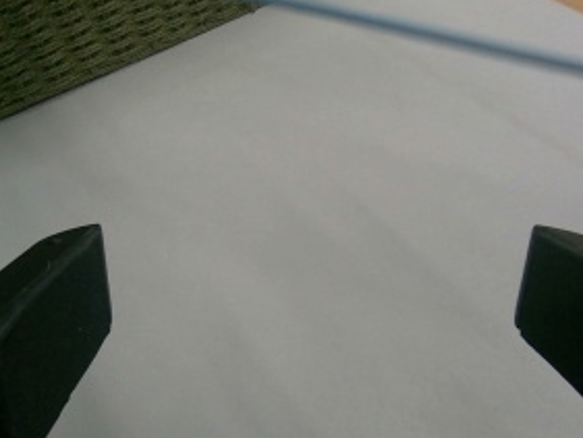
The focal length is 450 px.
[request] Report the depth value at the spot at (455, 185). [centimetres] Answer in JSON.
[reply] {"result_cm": 29.0}
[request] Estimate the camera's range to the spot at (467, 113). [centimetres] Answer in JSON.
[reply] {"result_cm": 32.5}
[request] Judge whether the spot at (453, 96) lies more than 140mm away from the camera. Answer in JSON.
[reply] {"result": true}
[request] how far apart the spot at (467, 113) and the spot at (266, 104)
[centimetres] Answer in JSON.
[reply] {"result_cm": 14.5}
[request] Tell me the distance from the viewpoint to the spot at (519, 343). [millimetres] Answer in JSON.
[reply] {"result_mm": 231}
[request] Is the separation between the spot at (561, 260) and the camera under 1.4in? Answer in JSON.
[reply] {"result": false}
